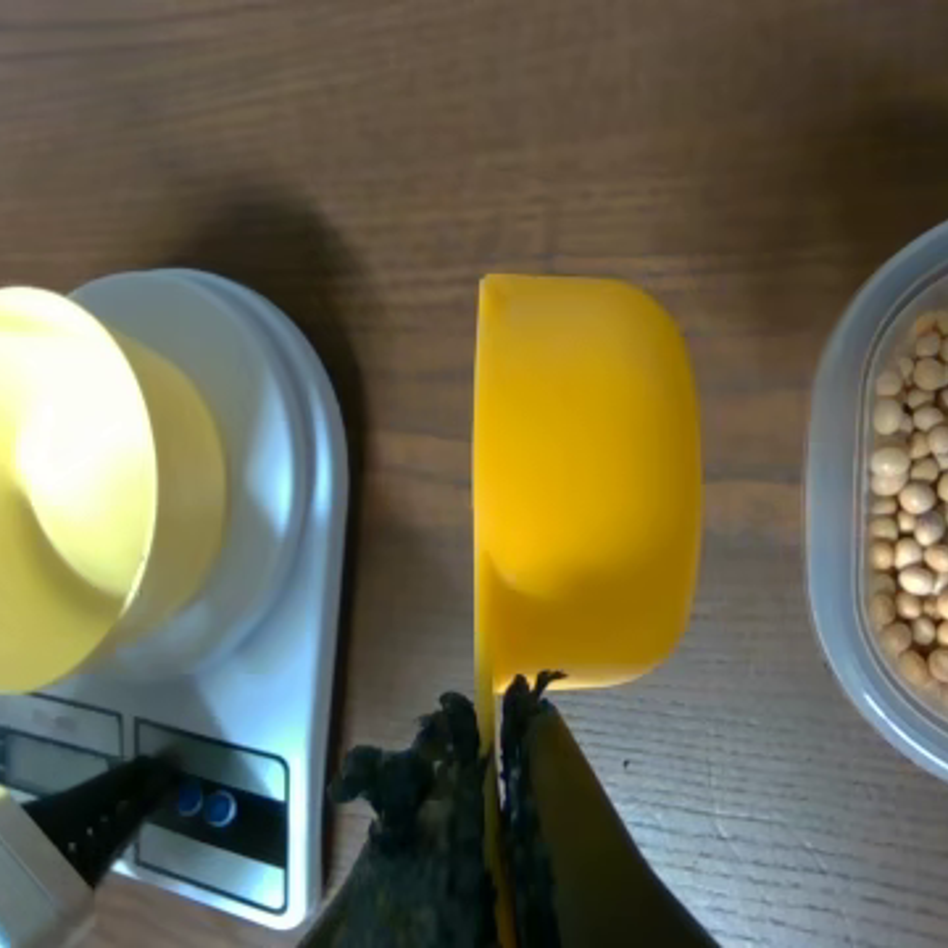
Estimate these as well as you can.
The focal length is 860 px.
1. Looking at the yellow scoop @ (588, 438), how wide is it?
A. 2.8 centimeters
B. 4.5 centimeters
A. 2.8 centimeters
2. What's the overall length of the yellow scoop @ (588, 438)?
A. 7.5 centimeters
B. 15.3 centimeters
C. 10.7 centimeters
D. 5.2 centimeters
D. 5.2 centimeters
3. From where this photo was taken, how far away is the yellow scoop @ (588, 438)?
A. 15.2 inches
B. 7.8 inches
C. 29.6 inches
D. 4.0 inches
D. 4.0 inches
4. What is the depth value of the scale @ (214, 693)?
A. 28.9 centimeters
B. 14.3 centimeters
A. 28.9 centimeters
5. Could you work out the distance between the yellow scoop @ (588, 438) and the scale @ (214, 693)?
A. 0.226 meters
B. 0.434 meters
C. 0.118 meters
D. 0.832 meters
A. 0.226 meters
